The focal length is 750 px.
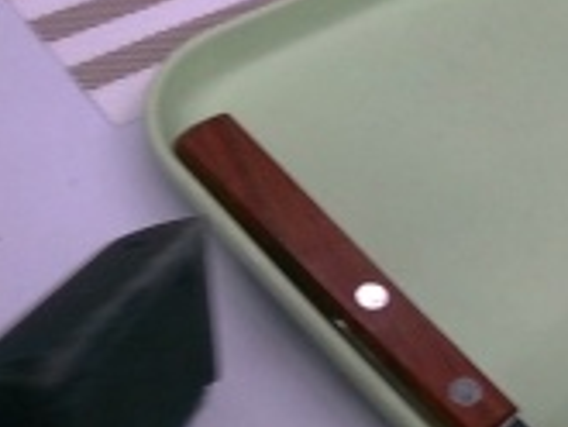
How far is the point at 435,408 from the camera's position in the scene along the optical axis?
14.3 centimetres

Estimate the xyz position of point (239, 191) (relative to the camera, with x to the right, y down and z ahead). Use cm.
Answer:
(-0.9, -0.5, 17.2)

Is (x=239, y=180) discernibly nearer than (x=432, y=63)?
Yes

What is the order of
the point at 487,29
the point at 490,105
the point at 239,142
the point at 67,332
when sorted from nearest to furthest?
1. the point at 67,332
2. the point at 239,142
3. the point at 490,105
4. the point at 487,29

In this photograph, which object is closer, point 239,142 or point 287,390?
point 287,390

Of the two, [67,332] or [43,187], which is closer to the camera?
[67,332]

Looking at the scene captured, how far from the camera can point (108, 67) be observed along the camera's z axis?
21.7cm

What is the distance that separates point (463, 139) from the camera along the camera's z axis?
199mm

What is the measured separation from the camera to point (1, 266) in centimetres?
18.0

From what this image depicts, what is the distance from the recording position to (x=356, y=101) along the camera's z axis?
8.17 inches

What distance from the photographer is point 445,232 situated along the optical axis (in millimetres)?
180

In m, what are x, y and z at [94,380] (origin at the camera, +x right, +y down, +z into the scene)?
(-0.016, 0.015, 0.071)

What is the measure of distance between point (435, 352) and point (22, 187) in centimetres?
10.6

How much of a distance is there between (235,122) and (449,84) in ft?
0.218

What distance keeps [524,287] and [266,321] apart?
0.060 metres

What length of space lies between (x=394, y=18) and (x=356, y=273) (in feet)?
0.335

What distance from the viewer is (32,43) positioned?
0.730 feet

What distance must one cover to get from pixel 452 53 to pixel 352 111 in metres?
0.041

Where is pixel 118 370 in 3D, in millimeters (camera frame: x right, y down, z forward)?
(-15, 15, 75)

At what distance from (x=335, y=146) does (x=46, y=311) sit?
12.7 centimetres

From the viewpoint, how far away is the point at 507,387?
155 mm

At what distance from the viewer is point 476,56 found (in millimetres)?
219

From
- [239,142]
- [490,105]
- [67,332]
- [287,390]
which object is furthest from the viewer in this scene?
[490,105]
